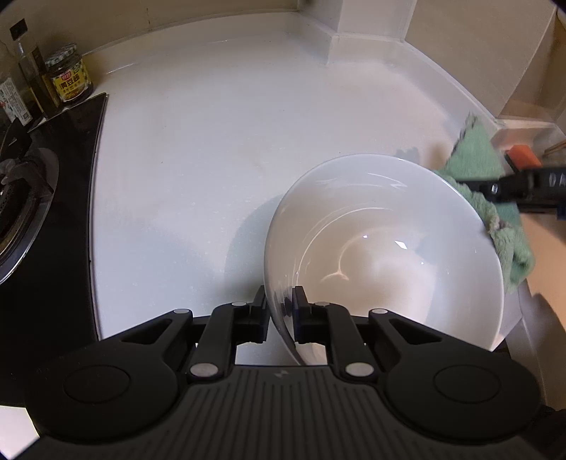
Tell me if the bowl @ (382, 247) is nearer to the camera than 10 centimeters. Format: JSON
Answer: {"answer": false}
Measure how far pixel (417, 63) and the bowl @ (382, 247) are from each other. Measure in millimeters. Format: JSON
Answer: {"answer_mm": 362}
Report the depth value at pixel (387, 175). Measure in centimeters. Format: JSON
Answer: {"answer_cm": 18.0}
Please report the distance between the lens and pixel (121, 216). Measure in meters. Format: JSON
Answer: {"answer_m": 0.220}
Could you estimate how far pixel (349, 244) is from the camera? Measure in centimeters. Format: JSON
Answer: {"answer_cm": 19.3}
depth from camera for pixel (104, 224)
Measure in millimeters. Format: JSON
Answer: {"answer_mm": 214}
